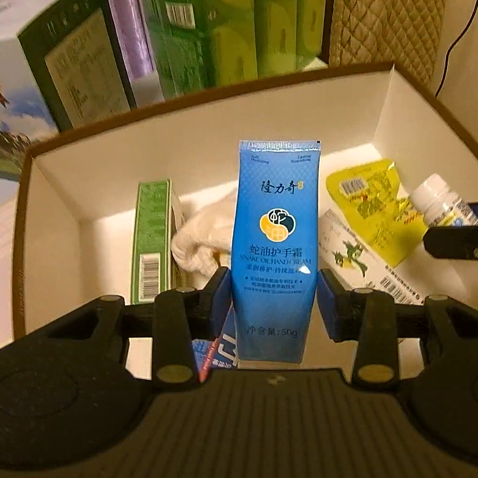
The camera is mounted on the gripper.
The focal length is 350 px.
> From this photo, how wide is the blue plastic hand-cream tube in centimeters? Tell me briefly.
Something like 3.4 centimeters.
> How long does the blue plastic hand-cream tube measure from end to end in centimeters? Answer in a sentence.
I'd guess 9.6 centimeters.
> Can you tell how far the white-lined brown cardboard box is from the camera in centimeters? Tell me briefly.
Somewhere near 28.1 centimeters.
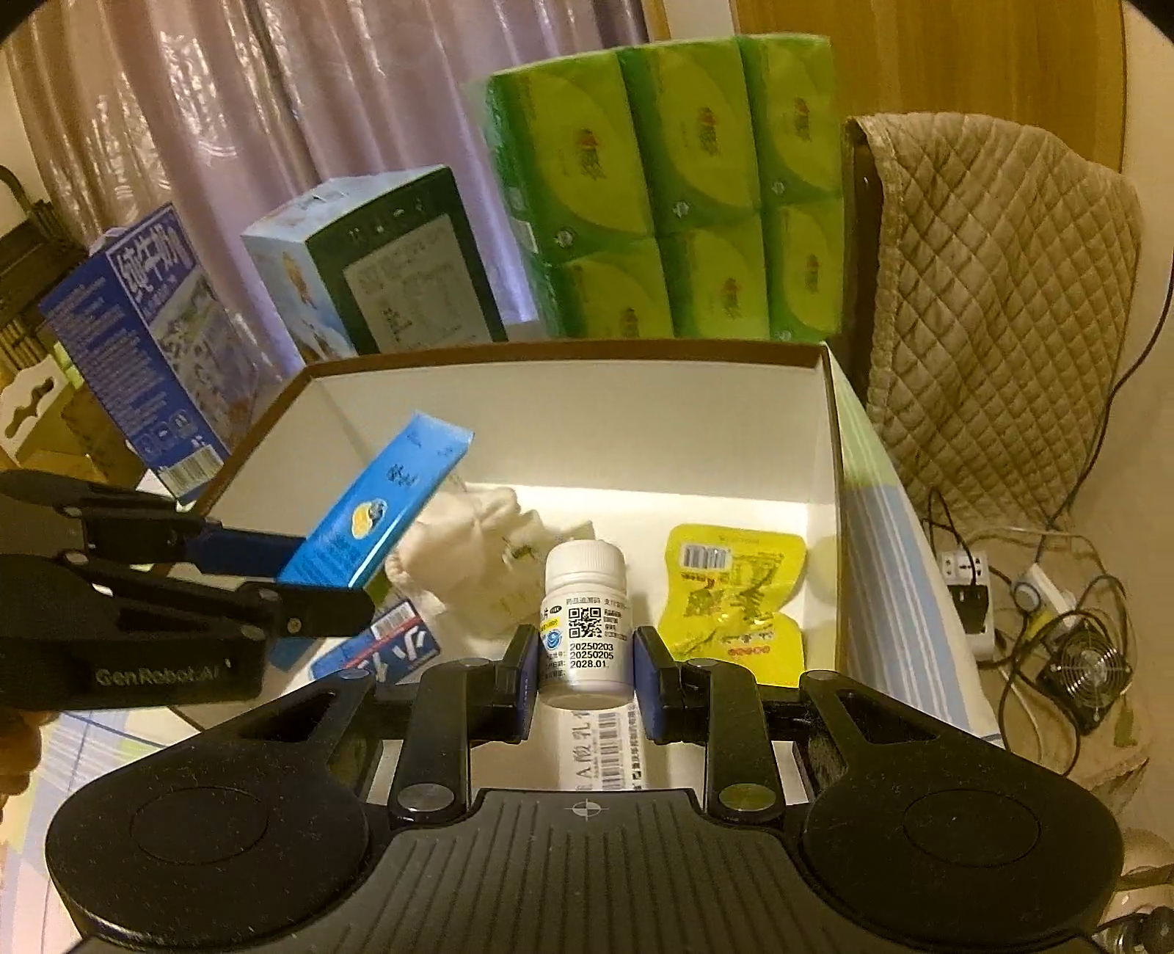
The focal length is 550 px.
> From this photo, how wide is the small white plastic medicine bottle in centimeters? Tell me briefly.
Something like 2.2 centimeters.
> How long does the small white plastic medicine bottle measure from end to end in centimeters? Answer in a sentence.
I'd guess 4.1 centimeters.
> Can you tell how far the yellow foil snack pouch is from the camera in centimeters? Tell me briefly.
Somewhere near 27.4 centimeters.
